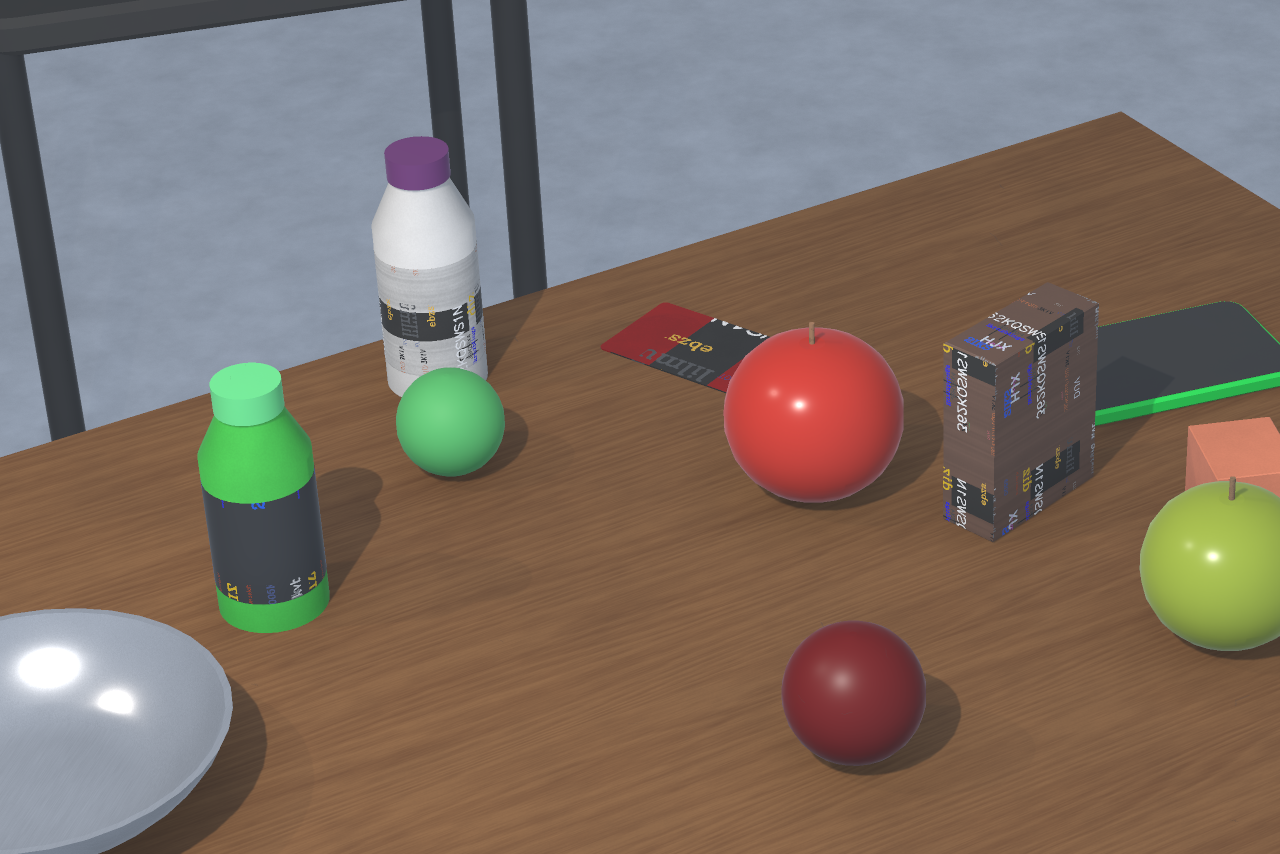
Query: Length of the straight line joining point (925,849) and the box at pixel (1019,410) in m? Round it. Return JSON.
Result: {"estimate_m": 0.2}
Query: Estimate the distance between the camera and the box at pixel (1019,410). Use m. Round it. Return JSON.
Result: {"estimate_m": 1.4}
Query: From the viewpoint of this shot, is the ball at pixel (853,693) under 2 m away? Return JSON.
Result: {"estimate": true}
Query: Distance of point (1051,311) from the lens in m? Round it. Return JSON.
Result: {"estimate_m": 1.4}
